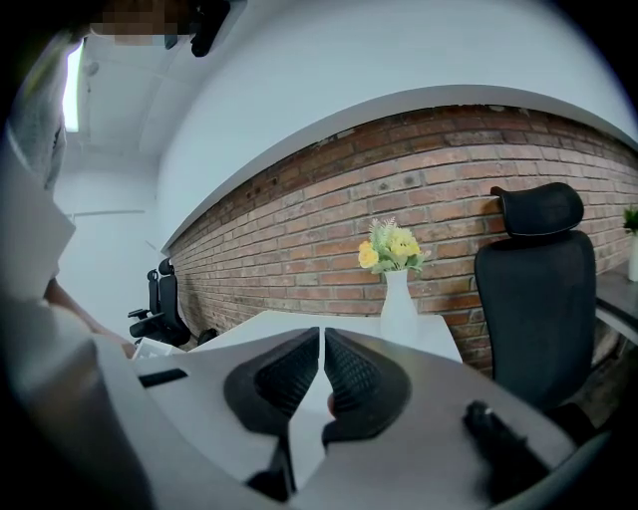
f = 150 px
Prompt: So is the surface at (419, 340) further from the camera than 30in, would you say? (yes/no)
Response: No

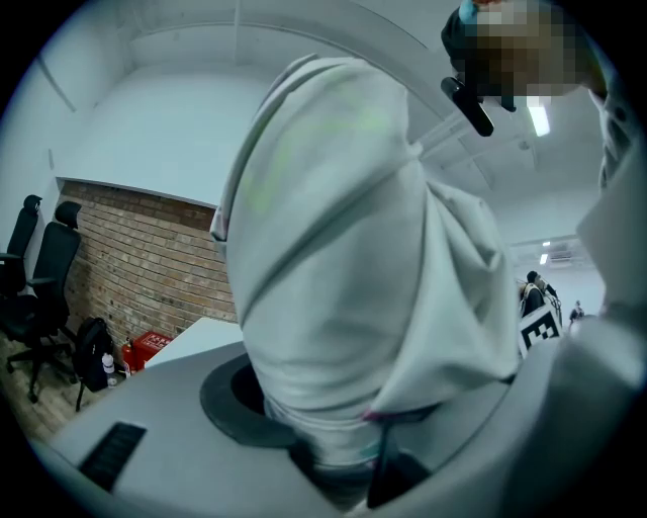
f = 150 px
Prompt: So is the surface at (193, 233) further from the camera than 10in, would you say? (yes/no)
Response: Yes

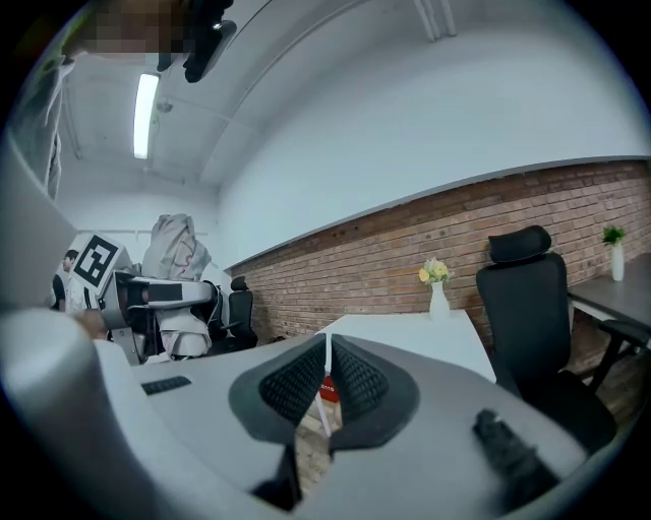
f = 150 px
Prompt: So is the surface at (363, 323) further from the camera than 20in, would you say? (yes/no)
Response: Yes

